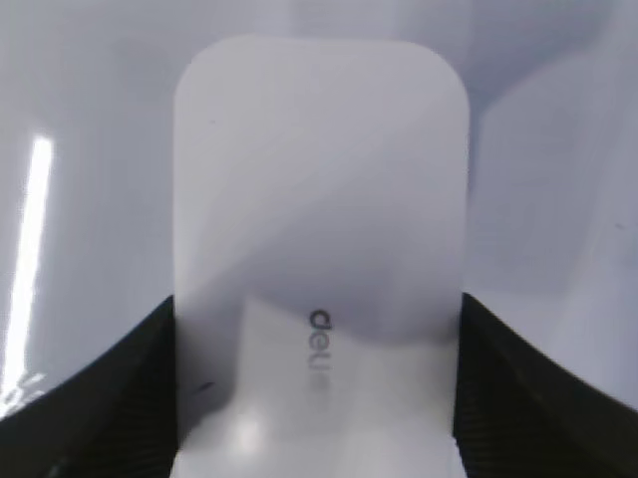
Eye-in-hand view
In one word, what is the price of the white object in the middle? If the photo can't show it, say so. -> Unknown
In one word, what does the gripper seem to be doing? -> Grasping
Looking at this photo, would you say point (127,328) is nearer to the camera than point (356,343)? -> no
Please tell me whether point (224,279) or point (149,112) is farther from the camera. Reply in plain English. -> That would be point (149,112).
What is the distance between the camera and the spot located at (321,240), in centimetres? Reply in plain English. -> That's 10.6 cm.
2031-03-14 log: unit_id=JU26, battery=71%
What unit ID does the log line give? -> The unit ID is JU26.
6 cm — is point (364,72) closer than that to the camera? -> no
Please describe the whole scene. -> A pale, rounded rectangular object with small grey lettering fills the middle of the view, between two dark shapes at the lower left and right. Behind it is a smooth, blurry grey-blue surface with a bright streak of light on the left.
